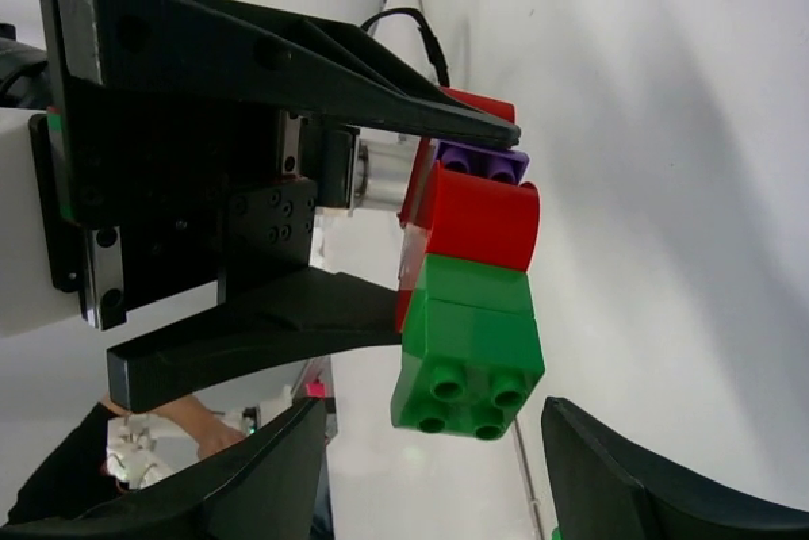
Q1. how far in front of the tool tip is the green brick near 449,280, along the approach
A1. 1.0 in

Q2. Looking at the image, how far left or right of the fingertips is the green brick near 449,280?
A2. right 0.2 in

